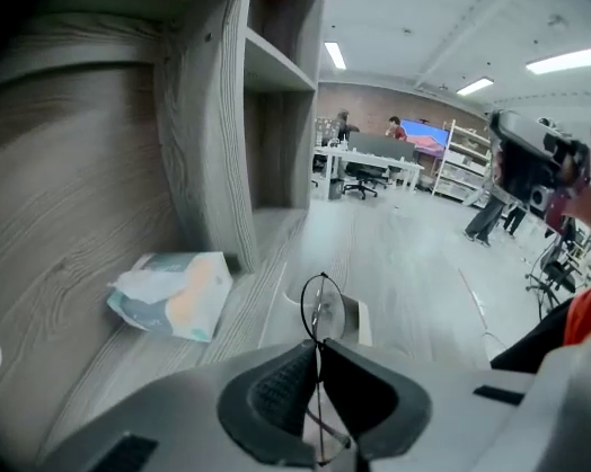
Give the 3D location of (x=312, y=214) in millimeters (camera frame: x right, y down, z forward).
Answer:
(41, -52, 402)

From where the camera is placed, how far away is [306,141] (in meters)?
0.355

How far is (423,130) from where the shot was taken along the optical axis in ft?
9.638

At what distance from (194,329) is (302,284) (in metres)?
0.137

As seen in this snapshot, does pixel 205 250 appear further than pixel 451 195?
No

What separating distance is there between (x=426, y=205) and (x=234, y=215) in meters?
3.552

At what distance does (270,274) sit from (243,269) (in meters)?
0.039

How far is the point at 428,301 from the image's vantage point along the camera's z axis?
181 millimetres

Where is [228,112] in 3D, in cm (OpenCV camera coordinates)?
(-6.4, -11.6, 13.9)

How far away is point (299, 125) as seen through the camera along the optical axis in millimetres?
341

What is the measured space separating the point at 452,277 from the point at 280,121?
468 mm

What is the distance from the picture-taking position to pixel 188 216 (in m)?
0.227

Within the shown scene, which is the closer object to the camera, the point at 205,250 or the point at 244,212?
the point at 244,212

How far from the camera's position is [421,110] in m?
2.980

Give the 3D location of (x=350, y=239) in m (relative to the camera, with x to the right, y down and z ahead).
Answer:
(0.104, 0.006, 0.312)

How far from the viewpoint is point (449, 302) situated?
0.570 feet

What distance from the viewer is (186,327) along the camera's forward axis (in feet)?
0.443

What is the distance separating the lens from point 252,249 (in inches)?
8.77

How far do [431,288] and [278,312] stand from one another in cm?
22.5

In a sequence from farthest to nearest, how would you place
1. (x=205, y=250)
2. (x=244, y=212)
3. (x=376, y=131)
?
(x=376, y=131) → (x=205, y=250) → (x=244, y=212)

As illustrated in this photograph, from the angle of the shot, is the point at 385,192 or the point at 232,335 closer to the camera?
the point at 232,335

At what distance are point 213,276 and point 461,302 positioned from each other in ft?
1.111

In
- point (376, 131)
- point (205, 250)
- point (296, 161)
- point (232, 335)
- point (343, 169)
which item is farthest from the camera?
point (376, 131)
